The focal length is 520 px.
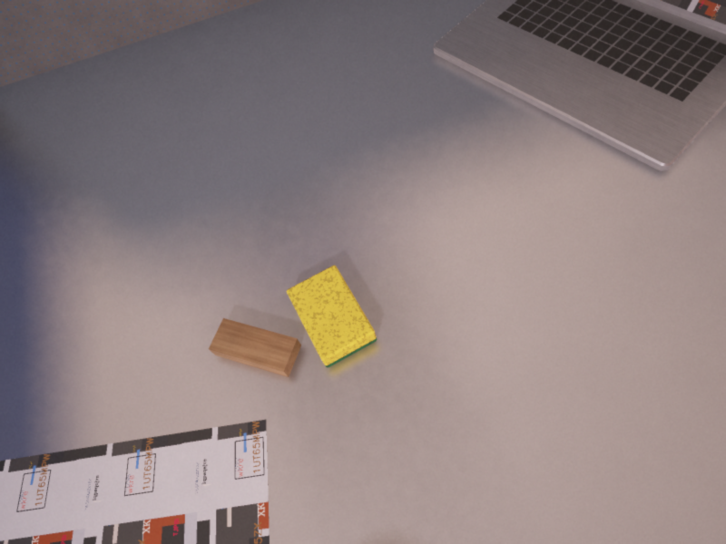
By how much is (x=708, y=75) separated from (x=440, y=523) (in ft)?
1.922

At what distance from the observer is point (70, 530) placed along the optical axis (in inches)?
18.80

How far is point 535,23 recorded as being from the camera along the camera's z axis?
69.8 cm

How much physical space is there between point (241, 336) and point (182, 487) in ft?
0.483

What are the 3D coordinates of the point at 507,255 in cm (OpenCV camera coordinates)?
(15.3, -1.8, 55.2)

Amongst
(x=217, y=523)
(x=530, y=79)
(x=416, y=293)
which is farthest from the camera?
(x=530, y=79)

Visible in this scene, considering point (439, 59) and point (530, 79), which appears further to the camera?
point (439, 59)

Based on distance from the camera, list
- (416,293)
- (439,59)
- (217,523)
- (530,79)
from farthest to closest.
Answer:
(439,59), (530,79), (416,293), (217,523)

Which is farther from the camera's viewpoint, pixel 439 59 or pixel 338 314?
pixel 439 59

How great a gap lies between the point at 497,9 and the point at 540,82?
0.153 m

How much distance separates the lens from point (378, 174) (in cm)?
62.8

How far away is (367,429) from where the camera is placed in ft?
1.593

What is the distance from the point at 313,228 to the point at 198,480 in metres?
0.287

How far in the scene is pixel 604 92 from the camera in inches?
24.62

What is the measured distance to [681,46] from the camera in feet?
2.109

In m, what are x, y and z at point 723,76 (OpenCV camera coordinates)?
(0.422, -0.229, 0.613)

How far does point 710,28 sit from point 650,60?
0.094 metres

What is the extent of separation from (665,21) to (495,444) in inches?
22.83

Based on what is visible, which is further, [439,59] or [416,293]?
[439,59]

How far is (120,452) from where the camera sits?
506 mm

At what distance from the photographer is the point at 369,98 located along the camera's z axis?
691 mm

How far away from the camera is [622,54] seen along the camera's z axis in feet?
2.136

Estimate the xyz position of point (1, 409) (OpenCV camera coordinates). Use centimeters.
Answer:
(-37.7, 14.3, 54.6)
